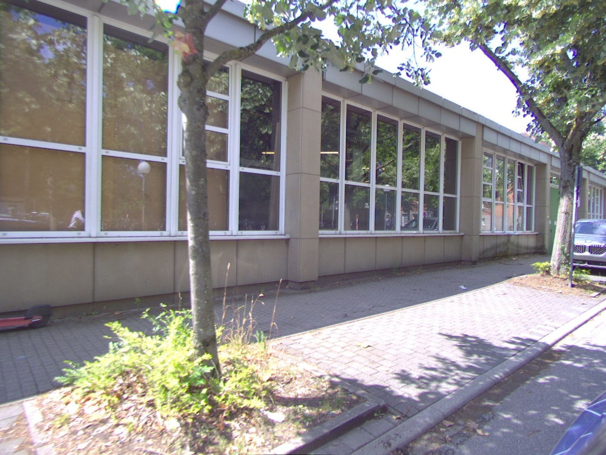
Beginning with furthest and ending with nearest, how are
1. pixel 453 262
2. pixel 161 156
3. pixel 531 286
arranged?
1. pixel 453 262
2. pixel 531 286
3. pixel 161 156

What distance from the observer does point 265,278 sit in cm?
726

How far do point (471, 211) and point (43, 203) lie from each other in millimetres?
12409

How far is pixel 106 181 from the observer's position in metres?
5.40

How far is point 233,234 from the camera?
22.5 feet

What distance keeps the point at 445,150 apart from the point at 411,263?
3.87 m

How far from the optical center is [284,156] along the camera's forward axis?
302 inches

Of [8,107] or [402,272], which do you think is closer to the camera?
[8,107]

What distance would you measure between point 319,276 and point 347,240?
115 cm

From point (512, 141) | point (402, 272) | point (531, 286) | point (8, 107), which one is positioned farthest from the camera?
point (512, 141)

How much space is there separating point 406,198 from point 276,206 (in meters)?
5.89

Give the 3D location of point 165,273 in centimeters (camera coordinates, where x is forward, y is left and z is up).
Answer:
(591, 218, -71)

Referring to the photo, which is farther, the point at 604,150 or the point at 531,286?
the point at 604,150

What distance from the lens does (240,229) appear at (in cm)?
814

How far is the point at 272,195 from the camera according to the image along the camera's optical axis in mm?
7794

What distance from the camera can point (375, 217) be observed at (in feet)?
31.5

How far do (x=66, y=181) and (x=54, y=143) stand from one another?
0.49 metres

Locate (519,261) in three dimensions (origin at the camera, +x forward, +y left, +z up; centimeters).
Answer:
(1419, -804, -120)

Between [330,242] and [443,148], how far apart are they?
5.92 m

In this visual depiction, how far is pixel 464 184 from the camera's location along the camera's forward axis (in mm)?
12720

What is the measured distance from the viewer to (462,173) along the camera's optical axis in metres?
12.7

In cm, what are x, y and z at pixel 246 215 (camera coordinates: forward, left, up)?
(840, 127, 26)

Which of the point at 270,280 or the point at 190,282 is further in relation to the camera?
the point at 270,280
